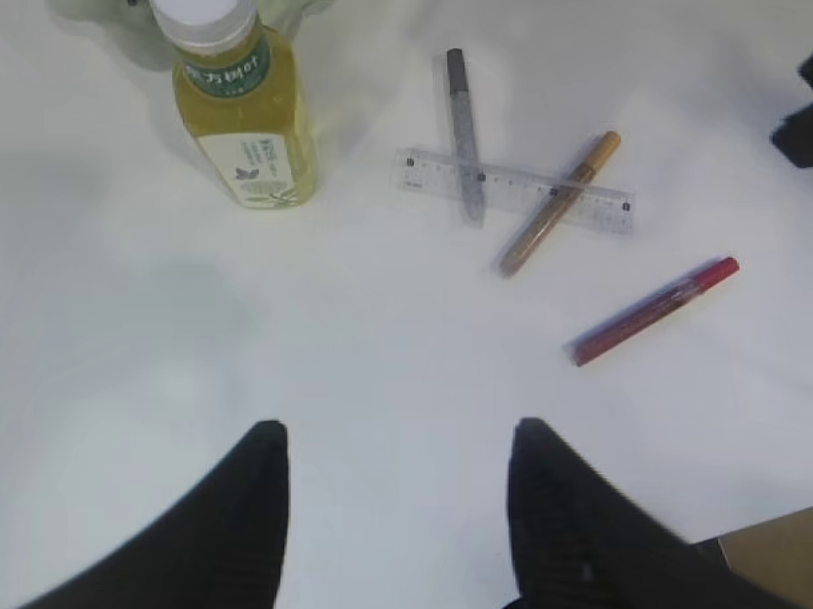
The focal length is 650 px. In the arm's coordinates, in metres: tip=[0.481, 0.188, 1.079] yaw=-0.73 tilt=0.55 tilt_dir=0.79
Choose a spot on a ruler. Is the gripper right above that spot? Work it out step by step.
Ruler: pixel (426, 172)
Where the gripper would land: (376, 426)
Gap right in the picture ~ 0.034 m
Gap up in the picture ~ 0.175 m
Picture right, in the arm's axes = (cos(yaw), sin(yaw)) = (cos(-0.73), sin(-0.73)) = (0.745, -0.667)
Picture up, in the arm's axes = (-sin(yaw), cos(yaw)) = (0.667, 0.745)
Move = gap right * picture right + gap up * picture up = 0.034 * (0.745, -0.667) + 0.175 * (0.667, 0.745) = (0.142, 0.108) m
New position = tip + move = (0.481, 0.188) + (0.142, 0.108) = (0.623, 0.296) m
Length of the move = sqrt(0.142**2 + 0.108**2) = 0.178 m
Lined up (within 0.02 m)? 0.178 >= 0.02, so no
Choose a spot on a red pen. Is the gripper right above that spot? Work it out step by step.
Red pen: pixel (621, 327)
Where the gripper would land: (376, 426)
Gap right in the picture ~ 0.162 m
Gap up in the picture ~ 0.066 m
Picture right, in the arm's axes = (cos(yaw), sin(yaw)) = (cos(-0.73), sin(-0.73)) = (0.745, -0.667)
Picture up, in the arm's axes = (-sin(yaw), cos(yaw)) = (0.667, 0.745)
Move = gap right * picture right + gap up * picture up = 0.162 * (0.745, -0.667) + 0.066 * (0.667, 0.745) = (0.165, -0.059) m
New position = tip + move = (0.481, 0.188) + (0.165, -0.059) = (0.646, 0.129) m
Length of the move = sqrt(0.165**2 + (-0.059)**2) = 0.175 m
Lined up (within 0.02 m)? 0.175 >= 0.02, so no
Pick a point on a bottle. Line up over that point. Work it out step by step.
Bottle: pixel (239, 96)
Where the gripper would land: (376, 426)
Gap right in the picture ~ -0.067 m
Gap up in the picture ~ 0.156 m
Picture right, in the arm's axes = (cos(yaw), sin(yaw)) = (cos(-0.73), sin(-0.73)) = (0.745, -0.667)
Picture up, in the arm's axes = (-sin(yaw), cos(yaw)) = (0.667, 0.745)
Move = gap right * picture right + gap up * picture up = -0.067 * (0.745, -0.667) + 0.156 * (0.667, 0.745) = (0.054, 0.161) m
New position = tip + move = (0.481, 0.188) + (0.054, 0.161) = (0.535, 0.349) m
Length of the move = sqrt(0.054**2 + 0.161**2) = 0.170 m
Lined up to begin with (within 0.02 m)? 0.170 >= 0.02, so no
